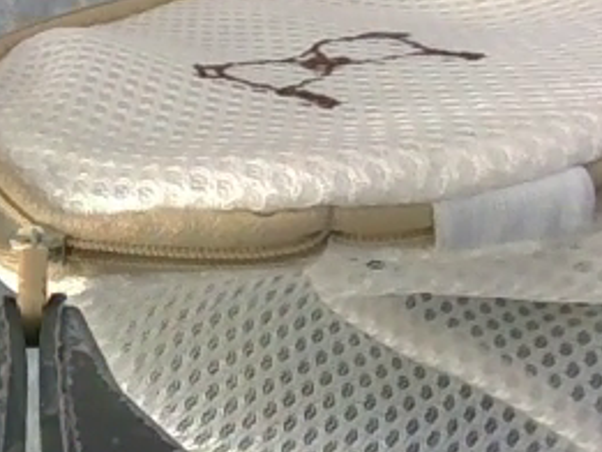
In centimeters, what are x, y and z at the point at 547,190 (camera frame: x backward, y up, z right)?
(-16.4, 0.5, 3.6)

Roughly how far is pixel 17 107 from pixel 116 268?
0.05 metres

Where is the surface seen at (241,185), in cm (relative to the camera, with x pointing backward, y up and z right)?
(-15.9, 0.6, -1.0)

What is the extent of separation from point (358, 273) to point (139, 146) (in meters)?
0.04

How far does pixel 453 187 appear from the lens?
0.529 feet

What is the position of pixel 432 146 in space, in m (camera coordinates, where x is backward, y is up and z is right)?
(-0.166, 0.013, 0.019)

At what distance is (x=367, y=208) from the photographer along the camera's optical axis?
15.9 centimetres

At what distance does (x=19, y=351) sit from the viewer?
117 millimetres

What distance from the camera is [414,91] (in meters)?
0.19

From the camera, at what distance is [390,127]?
0.567ft

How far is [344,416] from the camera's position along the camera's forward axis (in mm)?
198

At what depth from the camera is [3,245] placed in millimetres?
161

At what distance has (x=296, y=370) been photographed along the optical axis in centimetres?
18.6

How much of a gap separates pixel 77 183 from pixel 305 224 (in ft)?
0.13

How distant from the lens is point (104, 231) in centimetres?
15.7

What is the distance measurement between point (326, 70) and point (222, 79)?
20mm

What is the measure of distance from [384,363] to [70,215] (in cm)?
6.8
